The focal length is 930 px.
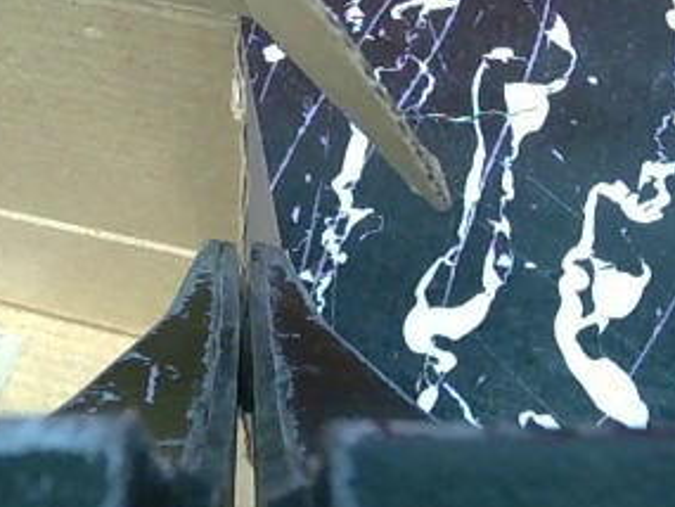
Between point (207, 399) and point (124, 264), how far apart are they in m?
0.135

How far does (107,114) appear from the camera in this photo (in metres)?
0.161

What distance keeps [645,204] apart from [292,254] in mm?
101

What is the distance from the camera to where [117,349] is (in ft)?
0.838

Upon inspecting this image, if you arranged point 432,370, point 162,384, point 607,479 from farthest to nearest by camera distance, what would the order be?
point 432,370, point 162,384, point 607,479

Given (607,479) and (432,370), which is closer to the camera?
(607,479)

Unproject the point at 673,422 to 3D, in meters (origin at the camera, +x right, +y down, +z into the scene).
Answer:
(0.085, 0.042, 0.248)

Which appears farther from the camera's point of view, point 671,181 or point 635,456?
point 671,181

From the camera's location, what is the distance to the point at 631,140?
279 millimetres

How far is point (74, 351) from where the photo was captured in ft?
0.835

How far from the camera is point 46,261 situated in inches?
8.90

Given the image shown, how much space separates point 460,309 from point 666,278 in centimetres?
5.7

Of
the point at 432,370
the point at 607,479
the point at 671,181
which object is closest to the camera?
the point at 607,479

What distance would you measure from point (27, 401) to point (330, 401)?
0.183 m

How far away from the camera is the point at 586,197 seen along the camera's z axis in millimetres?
272

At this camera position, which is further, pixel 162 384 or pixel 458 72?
pixel 458 72

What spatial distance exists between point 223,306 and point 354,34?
0.195 metres

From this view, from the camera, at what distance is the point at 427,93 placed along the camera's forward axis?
0.939 feet

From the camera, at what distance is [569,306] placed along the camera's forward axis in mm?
260

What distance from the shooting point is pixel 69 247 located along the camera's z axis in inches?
8.48

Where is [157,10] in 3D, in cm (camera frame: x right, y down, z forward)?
(-2.6, -3.5, 13.1)

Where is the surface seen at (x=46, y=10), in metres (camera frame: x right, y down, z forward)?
(-0.045, -0.037, 0.137)
